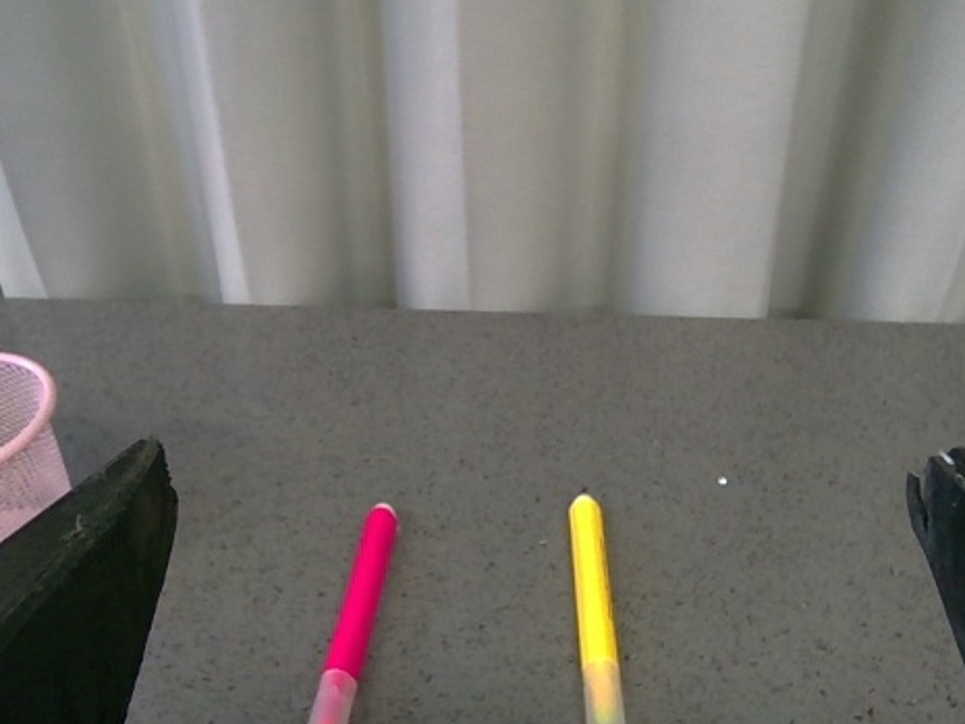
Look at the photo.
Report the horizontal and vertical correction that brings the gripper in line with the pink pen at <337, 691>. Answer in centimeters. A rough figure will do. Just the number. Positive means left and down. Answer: [+6, +26]
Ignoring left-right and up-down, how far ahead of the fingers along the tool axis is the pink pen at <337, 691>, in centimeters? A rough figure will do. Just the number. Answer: 15
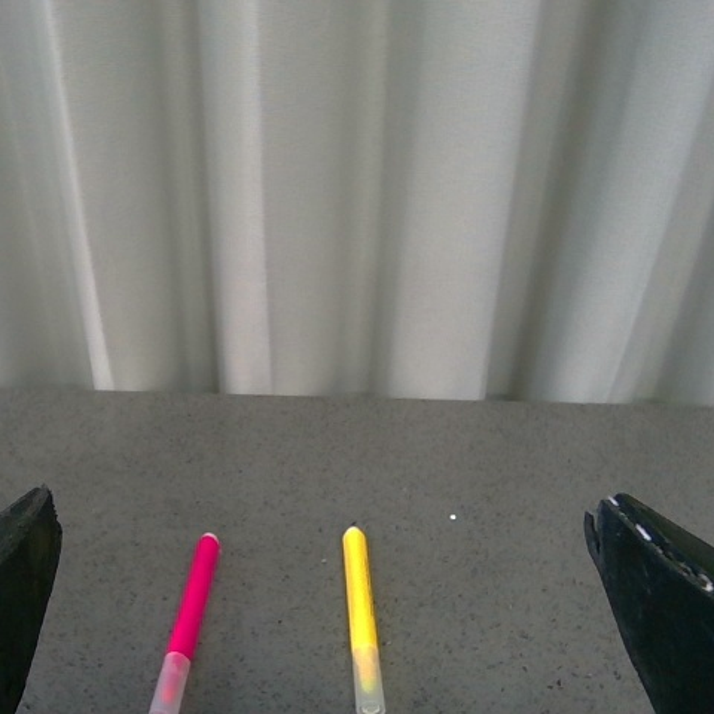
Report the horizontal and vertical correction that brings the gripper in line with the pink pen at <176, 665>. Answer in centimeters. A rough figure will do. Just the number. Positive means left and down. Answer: [+6, +26]
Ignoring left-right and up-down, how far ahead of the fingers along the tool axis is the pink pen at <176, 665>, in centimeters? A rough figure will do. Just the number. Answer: 15
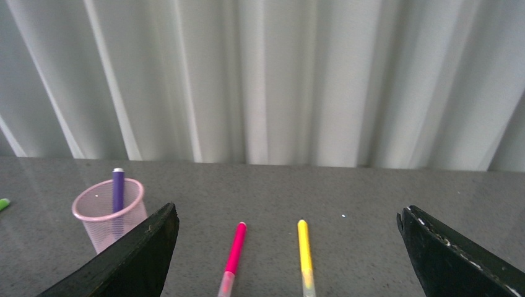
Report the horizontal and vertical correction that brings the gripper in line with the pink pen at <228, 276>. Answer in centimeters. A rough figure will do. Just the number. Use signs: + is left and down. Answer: [+6, +26]
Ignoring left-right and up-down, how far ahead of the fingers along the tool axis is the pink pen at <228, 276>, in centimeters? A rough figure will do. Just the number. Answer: 15
